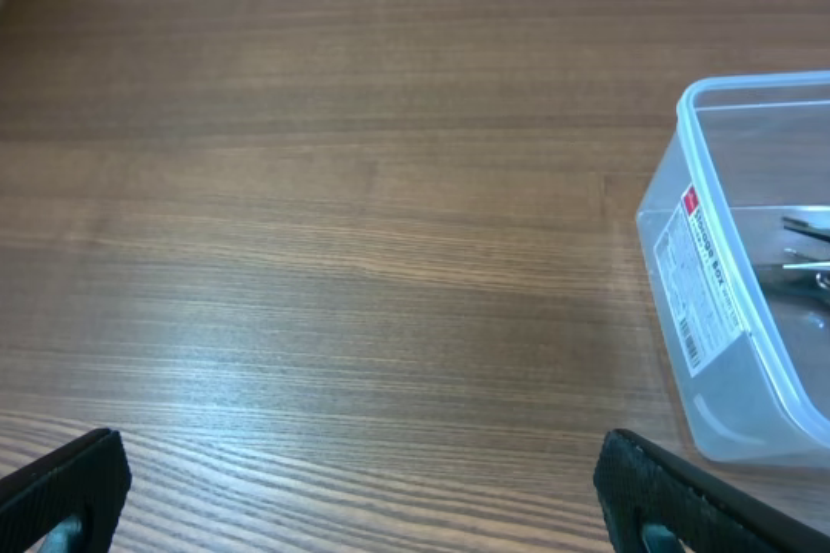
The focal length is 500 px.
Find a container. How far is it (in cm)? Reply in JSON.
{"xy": [760, 160], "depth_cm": 28.9}
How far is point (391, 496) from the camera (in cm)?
26.5
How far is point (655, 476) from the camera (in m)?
0.077
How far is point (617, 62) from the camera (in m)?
0.407
